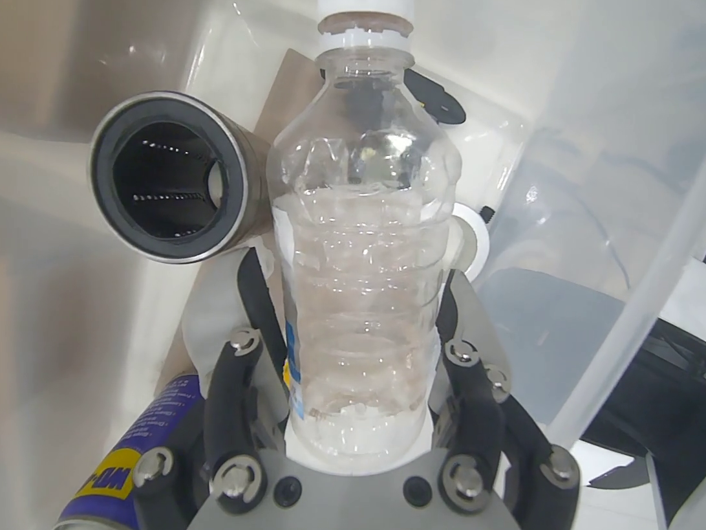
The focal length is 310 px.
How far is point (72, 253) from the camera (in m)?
0.138
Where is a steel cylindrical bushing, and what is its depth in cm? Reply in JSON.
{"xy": [171, 175], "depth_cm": 11.0}
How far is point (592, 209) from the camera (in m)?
0.112
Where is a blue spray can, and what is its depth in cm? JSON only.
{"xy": [119, 474], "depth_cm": 11.8}
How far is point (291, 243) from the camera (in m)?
0.087
